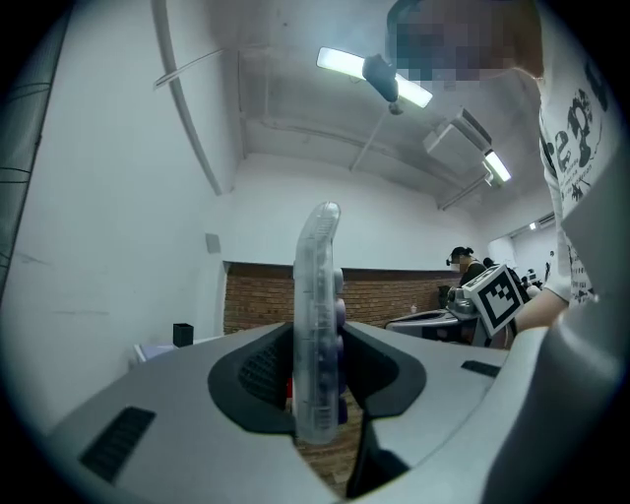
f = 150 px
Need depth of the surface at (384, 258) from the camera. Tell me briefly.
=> Looks like 6.9 feet.
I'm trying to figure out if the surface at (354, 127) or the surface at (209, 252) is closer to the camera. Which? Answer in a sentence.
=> It's the surface at (209, 252).
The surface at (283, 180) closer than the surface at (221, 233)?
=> No.
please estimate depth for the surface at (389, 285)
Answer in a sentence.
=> That's 7.0 feet.
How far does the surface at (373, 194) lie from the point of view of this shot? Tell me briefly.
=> Roughly 8.0 feet.
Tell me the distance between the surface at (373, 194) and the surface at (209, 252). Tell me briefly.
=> Close to 8.7 feet.
